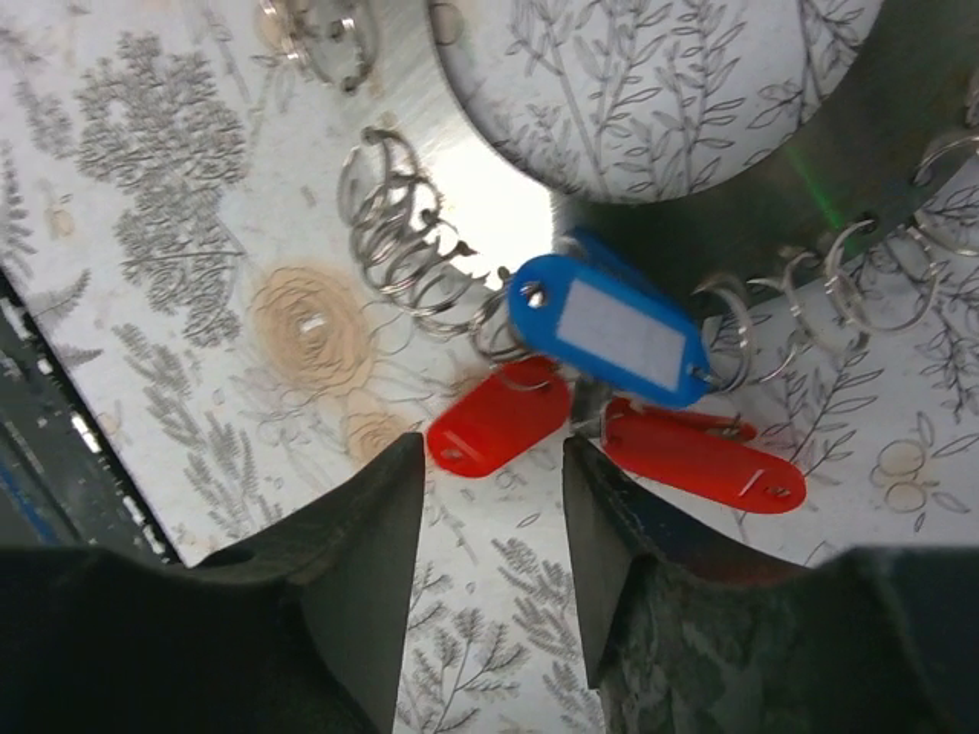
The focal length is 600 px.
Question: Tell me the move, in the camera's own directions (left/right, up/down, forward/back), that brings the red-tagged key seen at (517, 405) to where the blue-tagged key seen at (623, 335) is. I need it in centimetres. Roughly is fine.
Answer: Right: 2 centimeters, up: 2 centimeters and back: 3 centimeters.

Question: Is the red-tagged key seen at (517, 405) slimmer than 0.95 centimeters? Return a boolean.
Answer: False

